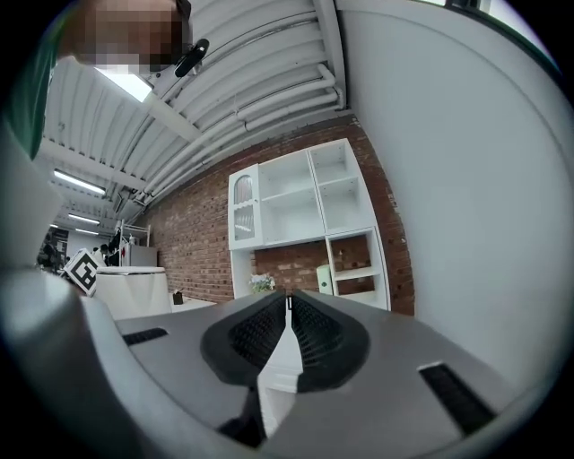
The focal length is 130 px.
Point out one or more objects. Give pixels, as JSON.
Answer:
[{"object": "kettle", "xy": [130, 290]}]

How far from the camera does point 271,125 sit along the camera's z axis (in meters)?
1.334

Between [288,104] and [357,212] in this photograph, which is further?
[288,104]

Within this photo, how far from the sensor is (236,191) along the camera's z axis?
1.062 metres

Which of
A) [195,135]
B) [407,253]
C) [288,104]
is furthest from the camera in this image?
[195,135]

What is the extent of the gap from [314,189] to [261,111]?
1.154m

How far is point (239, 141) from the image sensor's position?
1.461 meters

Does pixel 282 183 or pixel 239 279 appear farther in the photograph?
pixel 282 183

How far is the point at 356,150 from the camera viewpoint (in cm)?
113.5

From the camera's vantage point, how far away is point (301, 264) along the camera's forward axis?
1.101m

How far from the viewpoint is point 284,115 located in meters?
1.173

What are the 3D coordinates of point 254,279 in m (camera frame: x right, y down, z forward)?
(-0.252, 0.399, 0.926)

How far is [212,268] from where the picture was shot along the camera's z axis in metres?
1.409

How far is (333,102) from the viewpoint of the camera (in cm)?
112.2

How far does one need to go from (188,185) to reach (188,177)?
13.9cm

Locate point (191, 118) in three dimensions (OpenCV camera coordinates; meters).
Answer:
(-1.304, -1.413, 1.297)

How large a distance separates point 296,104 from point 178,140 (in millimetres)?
1819

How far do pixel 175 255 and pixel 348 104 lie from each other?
3.152 m
